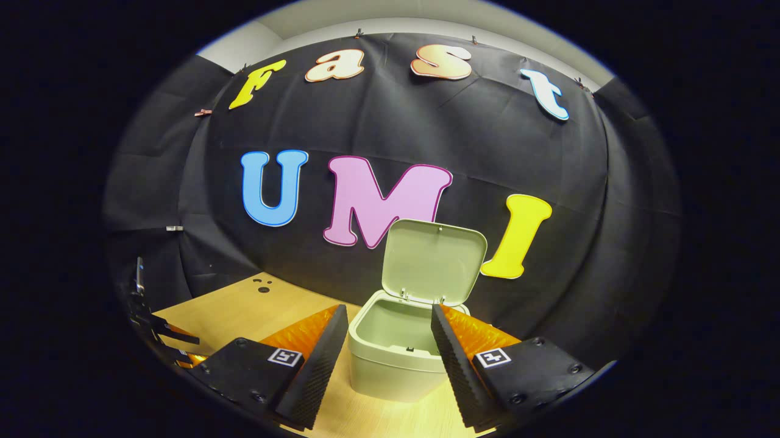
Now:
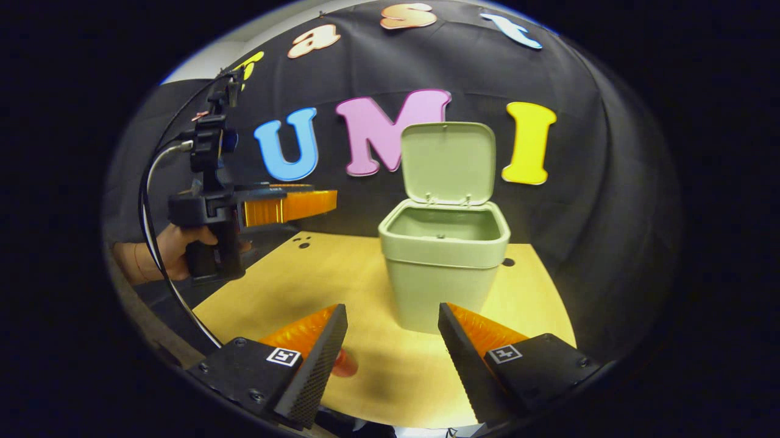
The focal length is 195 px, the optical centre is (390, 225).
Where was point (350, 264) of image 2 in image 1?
hidden
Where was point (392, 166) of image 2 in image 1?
[371, 244]
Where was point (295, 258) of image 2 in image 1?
[252, 301]
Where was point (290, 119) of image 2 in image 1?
[280, 157]
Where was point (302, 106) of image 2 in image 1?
[296, 146]
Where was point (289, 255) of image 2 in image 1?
[247, 296]
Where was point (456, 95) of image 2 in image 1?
[458, 178]
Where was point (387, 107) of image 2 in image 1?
[382, 178]
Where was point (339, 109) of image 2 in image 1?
[332, 164]
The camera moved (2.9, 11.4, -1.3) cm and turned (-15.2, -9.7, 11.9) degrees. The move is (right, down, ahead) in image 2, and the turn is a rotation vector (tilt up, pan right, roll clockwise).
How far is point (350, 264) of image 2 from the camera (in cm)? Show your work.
Same point in image 1: hidden, so can't triangulate
Depth ≈ 68.2 cm
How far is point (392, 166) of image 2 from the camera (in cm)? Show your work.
Same point in image 1: (371, 244)
Lens distortion: too large to triangulate
Depth ≈ 59.4 cm
